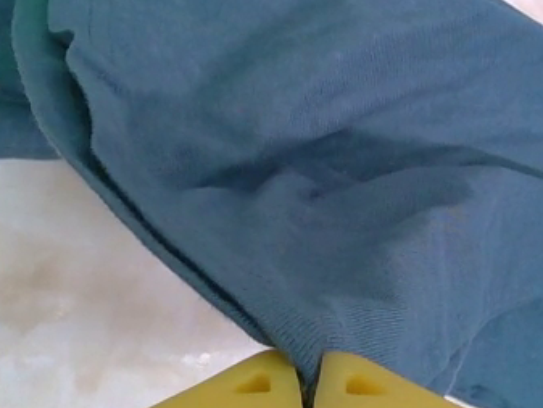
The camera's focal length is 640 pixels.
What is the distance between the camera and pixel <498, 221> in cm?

26.2 cm

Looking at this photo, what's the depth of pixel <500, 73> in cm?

28.2 cm

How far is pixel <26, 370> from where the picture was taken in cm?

20.8 cm

